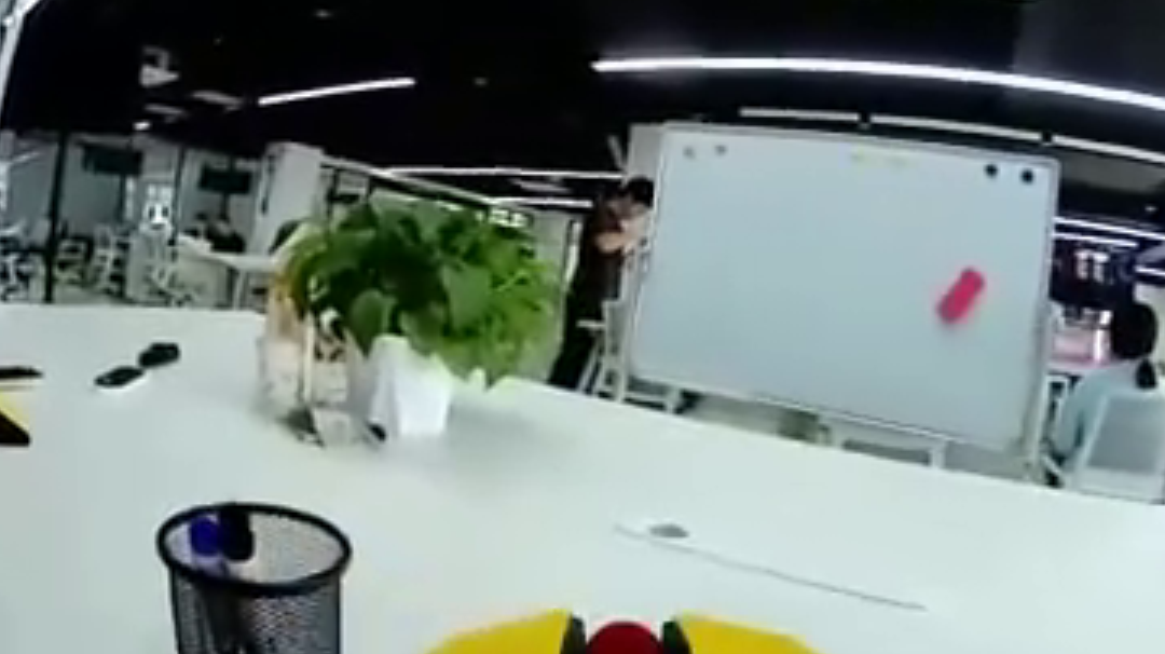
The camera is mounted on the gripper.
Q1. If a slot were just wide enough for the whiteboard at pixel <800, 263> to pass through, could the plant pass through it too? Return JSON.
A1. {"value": "yes"}

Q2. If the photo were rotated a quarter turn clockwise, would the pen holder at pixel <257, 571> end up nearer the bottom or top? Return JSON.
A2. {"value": "top"}

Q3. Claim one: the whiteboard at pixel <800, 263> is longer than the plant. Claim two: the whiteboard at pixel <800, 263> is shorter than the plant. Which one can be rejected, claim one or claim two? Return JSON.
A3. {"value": "claim two"}

